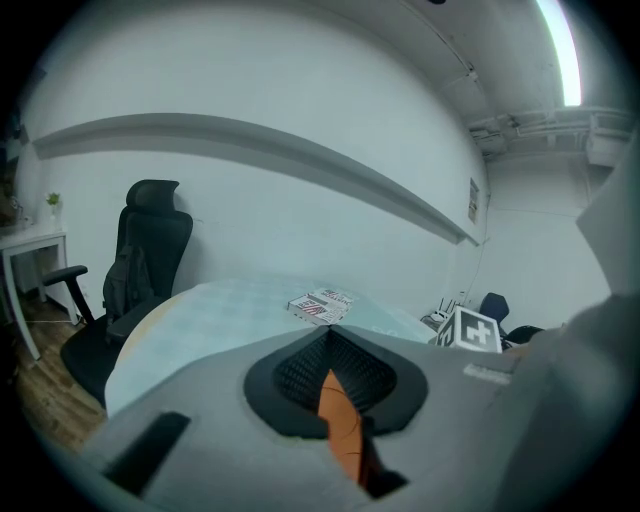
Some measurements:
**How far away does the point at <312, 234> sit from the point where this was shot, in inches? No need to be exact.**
approx. 34 in

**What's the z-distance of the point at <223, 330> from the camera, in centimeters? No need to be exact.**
approx. 33 cm

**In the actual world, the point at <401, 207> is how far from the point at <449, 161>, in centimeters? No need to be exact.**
approx. 82 cm

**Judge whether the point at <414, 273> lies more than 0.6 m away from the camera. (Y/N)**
Y

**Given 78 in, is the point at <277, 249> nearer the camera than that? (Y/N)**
Y

